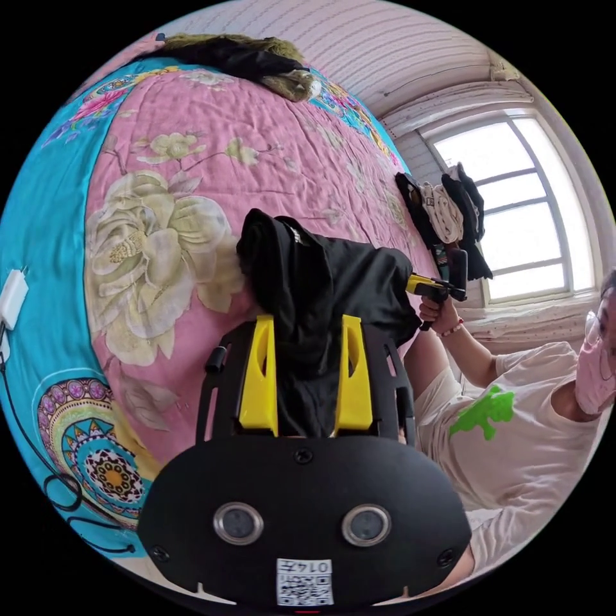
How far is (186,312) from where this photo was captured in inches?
4.99

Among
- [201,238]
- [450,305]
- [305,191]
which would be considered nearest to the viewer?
[201,238]

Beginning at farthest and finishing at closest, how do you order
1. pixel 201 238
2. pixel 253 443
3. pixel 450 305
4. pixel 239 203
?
pixel 450 305, pixel 239 203, pixel 201 238, pixel 253 443

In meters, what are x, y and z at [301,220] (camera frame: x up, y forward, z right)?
(0.138, 0.244, -0.013)

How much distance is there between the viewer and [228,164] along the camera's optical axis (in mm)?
171

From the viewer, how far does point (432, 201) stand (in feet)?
2.170

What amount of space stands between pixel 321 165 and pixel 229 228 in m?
0.276

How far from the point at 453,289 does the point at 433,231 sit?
667 mm

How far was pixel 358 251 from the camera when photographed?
10.30 inches

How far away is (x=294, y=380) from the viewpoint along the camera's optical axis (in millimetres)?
165

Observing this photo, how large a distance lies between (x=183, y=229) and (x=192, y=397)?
153 millimetres

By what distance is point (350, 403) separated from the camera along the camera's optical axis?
0.221ft

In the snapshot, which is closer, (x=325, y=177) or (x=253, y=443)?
(x=253, y=443)

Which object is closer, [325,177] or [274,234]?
[274,234]

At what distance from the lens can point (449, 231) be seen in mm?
690

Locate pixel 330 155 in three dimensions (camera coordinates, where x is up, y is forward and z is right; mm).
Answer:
(382, 333, 48)

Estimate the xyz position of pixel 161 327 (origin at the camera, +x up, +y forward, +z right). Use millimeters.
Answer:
(-10, 112, -116)

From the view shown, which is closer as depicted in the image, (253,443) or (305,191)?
(253,443)

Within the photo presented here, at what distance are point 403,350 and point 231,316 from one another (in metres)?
0.424

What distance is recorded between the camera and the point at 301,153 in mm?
263

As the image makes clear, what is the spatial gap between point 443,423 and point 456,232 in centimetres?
88.4

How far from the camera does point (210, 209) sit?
15.7 centimetres

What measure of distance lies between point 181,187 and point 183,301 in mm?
132
